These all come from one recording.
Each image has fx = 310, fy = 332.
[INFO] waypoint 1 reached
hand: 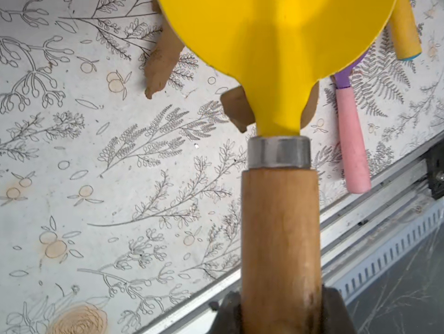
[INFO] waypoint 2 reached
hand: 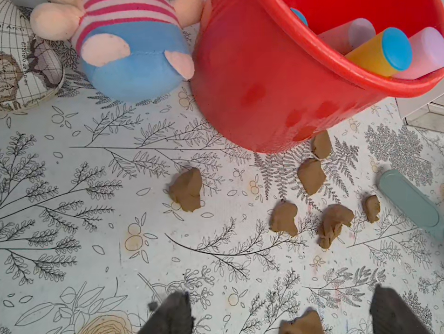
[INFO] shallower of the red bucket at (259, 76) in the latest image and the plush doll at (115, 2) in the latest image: The red bucket.
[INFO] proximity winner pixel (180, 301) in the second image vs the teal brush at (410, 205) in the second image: Pixel (180, 301) in the second image.
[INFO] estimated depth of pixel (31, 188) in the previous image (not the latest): 0.24 m.
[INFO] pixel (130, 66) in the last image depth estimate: 0.25 m.
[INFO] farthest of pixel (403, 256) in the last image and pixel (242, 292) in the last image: Pixel (403, 256) in the last image.
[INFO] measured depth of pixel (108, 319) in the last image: 0.26 m.
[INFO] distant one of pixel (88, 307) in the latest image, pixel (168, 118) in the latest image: Pixel (168, 118) in the latest image.
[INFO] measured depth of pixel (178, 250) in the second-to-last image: 0.29 m.
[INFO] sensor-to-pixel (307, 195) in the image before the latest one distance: 0.08 m.
